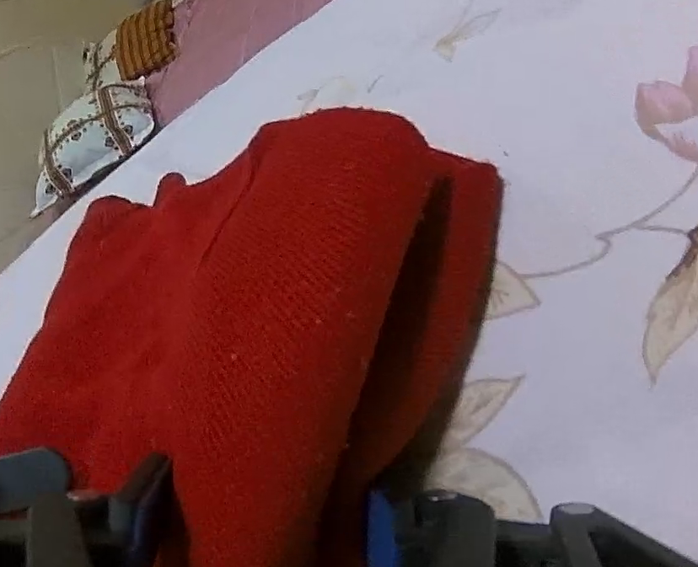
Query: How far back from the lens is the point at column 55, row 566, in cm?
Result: ~6.5 centimeters
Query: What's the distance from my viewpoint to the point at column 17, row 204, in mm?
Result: ~1556 millimeters
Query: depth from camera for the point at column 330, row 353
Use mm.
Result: ~115 millimeters
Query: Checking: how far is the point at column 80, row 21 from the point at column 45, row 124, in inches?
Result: ~21.3 inches
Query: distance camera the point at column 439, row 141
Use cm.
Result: ~20.2 centimeters
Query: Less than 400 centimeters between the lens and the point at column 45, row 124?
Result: yes
